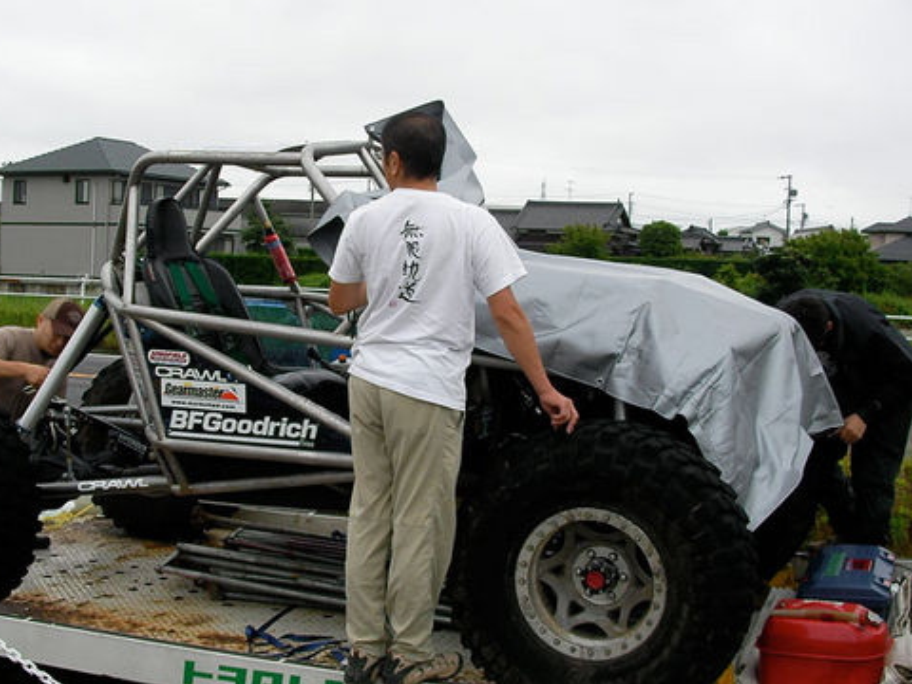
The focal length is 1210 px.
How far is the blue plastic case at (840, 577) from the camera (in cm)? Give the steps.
Edge pixels: (804, 572), (892, 594)
Real size ≈ 35.7 cm
Size in the image = sqrt((892 - 804)^2 + (594 - 572)^2) = 91 px
Depth = focal length * real size / size in the image = 1210 * 35.7 / 91 = 474.7 cm
